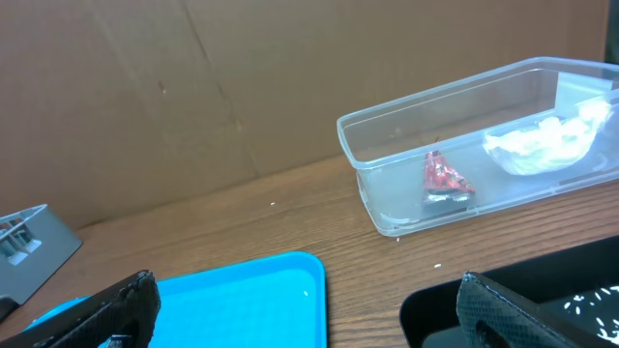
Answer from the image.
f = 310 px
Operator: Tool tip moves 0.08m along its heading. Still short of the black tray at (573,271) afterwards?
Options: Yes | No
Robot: Yes
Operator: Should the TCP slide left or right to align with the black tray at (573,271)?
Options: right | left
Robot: right
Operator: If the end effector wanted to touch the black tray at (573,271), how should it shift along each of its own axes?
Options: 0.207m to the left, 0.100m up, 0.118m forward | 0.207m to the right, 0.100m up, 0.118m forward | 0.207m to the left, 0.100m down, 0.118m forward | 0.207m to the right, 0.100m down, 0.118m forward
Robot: 0.207m to the right, 0.100m down, 0.118m forward
